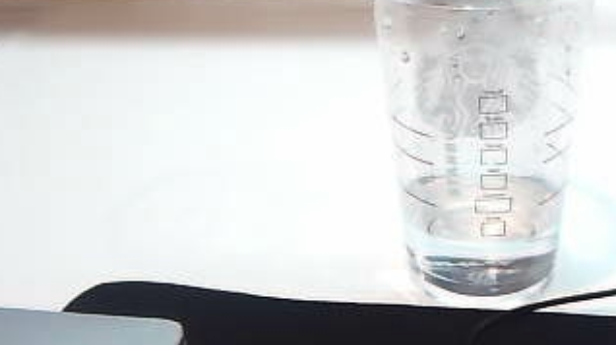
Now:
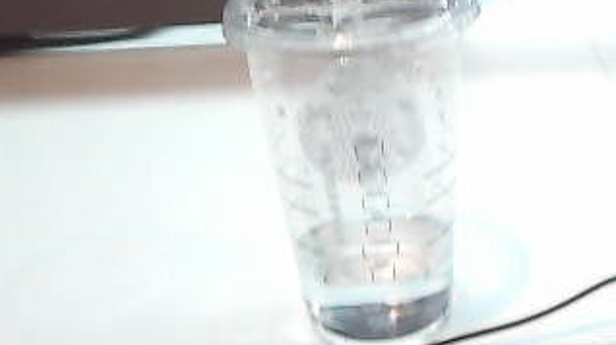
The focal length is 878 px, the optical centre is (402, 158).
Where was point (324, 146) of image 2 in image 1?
[442, 96]
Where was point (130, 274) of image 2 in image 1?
[231, 211]
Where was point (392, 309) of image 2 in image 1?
[498, 265]
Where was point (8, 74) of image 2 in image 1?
[110, 10]
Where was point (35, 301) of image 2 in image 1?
[139, 230]
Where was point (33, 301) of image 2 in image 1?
[138, 230]
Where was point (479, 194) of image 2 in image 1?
[581, 159]
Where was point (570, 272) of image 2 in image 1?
out of view
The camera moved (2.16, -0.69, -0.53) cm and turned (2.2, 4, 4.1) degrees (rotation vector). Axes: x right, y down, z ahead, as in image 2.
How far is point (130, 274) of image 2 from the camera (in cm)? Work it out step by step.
In image 1: (231, 211)
Lens distortion: small
With the camera's turn undone = (231, 211) rotated by (-2.2, -4, -4.1) degrees = (171, 261)
Shift in x = 171 - 130 = 41 px
Pixels from centre = 171 - 402 = -231 px
Depth = (focal length × move right - pixels from centre × move ahead) / shift = (878 × 2.16 - (-231) × (-0.53)) / 41 = (1896.48 - 122.43) / 41 = 1774.05 / 41 = 43.3 cm
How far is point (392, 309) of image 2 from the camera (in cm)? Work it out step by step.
In image 1: (498, 265)
Lens distortion: small
With the camera's turn undone = (498, 265) rotated by (-2.2, -4, -4.1) degrees = (445, 294)
Shift in x = 445 - 392 = 53 px
Pixels from centre = 445 - 402 = 43 px
Depth = (focal length × move right - pixels from centre × move ahead) / shift = (878 × 2.16 - 43 × (-0.53)) / 53 = (1896.48 - (-22.79)) / 53 = 1919.27 / 53 = 36.2 cm
